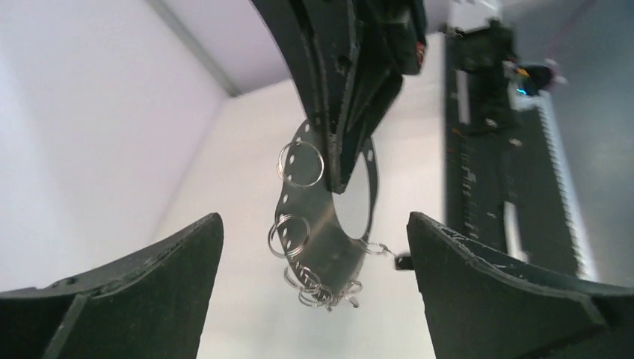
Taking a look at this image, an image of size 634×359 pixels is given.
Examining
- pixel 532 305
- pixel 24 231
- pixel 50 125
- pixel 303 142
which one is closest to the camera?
pixel 532 305

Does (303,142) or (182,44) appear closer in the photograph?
(303,142)

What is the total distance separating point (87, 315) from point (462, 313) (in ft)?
0.31

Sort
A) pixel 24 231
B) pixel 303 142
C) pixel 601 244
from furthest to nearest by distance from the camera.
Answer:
pixel 24 231 → pixel 601 244 → pixel 303 142

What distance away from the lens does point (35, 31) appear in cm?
65.2

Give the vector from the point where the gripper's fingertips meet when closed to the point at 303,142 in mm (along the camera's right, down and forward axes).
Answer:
(-6, -38, 23)

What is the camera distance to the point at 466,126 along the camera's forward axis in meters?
0.55

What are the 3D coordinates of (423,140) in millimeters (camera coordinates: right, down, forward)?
(192, -73, 587)

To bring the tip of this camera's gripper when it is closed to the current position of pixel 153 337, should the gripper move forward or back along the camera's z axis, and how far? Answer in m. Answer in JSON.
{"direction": "back", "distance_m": 0.063}

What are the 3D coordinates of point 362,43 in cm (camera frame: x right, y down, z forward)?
(2.2, -7.0, 16.2)

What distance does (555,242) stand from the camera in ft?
1.28

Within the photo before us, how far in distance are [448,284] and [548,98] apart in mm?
544

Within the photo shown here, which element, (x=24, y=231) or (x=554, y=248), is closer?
(x=554, y=248)

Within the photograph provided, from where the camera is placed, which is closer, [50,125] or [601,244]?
[601,244]

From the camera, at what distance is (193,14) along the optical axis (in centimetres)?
91.0

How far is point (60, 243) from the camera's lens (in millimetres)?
649

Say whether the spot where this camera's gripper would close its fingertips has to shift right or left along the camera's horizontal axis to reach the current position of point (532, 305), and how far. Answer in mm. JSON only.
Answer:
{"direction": "right", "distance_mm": 44}

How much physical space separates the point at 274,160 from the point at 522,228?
1.711ft

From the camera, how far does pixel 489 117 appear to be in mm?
531

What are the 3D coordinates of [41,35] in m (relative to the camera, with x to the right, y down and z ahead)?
(-0.574, -0.301, 0.660)

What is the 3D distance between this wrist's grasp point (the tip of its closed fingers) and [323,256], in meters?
0.04

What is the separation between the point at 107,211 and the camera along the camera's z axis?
2.411 feet

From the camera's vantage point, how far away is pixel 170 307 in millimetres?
96

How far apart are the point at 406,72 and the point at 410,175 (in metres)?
0.39

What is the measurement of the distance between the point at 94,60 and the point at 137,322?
0.88 meters

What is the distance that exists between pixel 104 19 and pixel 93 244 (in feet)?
1.76

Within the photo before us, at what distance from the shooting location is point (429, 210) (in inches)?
19.72
